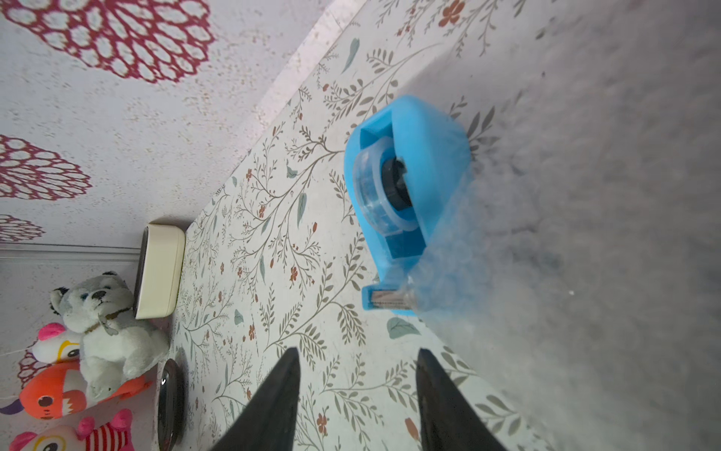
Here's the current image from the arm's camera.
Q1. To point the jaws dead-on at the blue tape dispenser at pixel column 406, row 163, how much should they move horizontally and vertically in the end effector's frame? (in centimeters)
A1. right 2.1 cm, then up 5.9 cm

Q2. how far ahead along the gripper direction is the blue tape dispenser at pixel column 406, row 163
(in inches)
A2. 1.9 in

